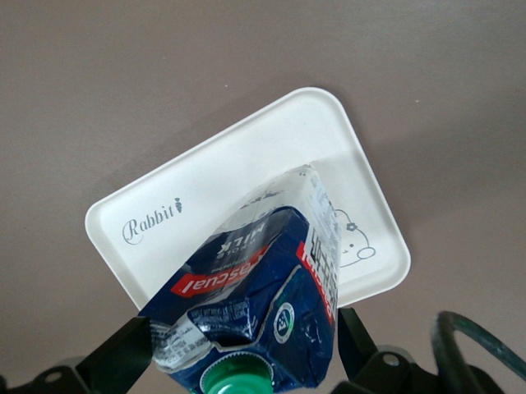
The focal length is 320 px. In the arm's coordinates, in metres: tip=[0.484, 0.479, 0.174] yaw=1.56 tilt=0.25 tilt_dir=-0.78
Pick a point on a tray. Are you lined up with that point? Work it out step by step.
Tray: pixel (247, 164)
Going straight down, the gripper lands at: (244, 313)
Error right in the picture ≈ -0.033 m
Error up in the picture ≈ 0.046 m
Picture right, in the arm's axes = (cos(yaw), sin(yaw)) = (cos(1.56), sin(1.56)) = (0.011, 1.000)
Picture up, in the arm's axes = (-sin(yaw), cos(yaw)) = (-1.000, 0.011)
Move = error right × picture right + error up × picture up = -0.033 × (0.011, 1.000) + 0.046 × (-1.000, 0.011) = (-0.046, -0.032) m
Goal = tip + move = (0.484, 0.479) + (-0.046, -0.032) = (0.438, 0.447) m
Distance to move = √((-0.046)² + (-0.032)²) = 0.056 m
Lined up (within 0.02 m)? 0.056 ≥ 0.02, so no
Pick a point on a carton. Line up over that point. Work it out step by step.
Carton: pixel (263, 304)
Going straight down, the gripper lands at: (244, 313)
Error right in the picture ≈ 0.015 m
Error up in the picture ≈ 0.025 m
Picture right, in the arm's axes = (cos(yaw), sin(yaw)) = (cos(1.56), sin(1.56)) = (0.011, 1.000)
Picture up, in the arm's axes = (-sin(yaw), cos(yaw)) = (-1.000, 0.011)
Move = error right × picture right + error up × picture up = 0.015 × (0.011, 1.000) + 0.025 × (-1.000, 0.011) = (-0.025, 0.015) m
Goal = tip + move = (0.484, 0.479) + (-0.025, 0.015) = (0.459, 0.494) m
Distance to move = √((-0.025)² + 0.015²) = 0.029 m
Lined up before the move (within 0.02 m)? 0.029 ≥ 0.02, so no
